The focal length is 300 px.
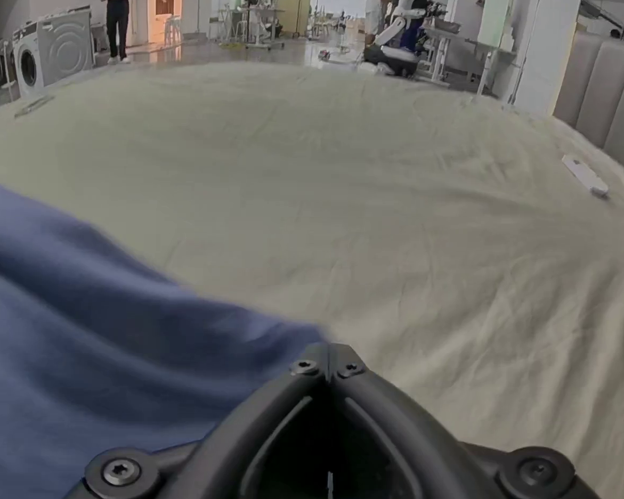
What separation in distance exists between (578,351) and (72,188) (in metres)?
0.52

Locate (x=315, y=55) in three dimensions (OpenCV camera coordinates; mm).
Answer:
(22, -3100, 4178)

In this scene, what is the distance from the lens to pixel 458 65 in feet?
13.44

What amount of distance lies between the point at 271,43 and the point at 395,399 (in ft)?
19.80

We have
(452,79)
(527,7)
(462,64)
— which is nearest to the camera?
(527,7)

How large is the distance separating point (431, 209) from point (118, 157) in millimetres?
381

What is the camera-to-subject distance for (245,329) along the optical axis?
17.1 centimetres

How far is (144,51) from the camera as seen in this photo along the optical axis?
179.87 inches

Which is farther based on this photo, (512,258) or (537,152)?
(537,152)

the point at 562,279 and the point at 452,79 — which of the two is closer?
the point at 562,279

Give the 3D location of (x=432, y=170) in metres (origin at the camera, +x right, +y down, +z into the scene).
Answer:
(0.155, -0.101, 0.359)

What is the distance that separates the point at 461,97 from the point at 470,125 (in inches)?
11.47

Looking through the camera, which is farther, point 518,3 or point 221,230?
point 518,3

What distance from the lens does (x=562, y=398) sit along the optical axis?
145 millimetres

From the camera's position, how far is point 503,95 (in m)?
2.87

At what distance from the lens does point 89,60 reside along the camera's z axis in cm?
183.7

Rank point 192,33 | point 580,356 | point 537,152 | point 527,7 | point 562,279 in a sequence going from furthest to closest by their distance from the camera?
1. point 192,33
2. point 527,7
3. point 537,152
4. point 562,279
5. point 580,356

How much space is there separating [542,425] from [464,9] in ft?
19.68

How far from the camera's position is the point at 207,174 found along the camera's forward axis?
0.31 metres

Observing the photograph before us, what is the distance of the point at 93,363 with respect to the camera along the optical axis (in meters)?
0.15

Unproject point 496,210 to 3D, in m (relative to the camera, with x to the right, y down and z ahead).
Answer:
(0.212, -0.041, 0.302)

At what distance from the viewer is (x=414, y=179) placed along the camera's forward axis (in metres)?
0.34

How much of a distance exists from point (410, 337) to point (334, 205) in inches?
5.72
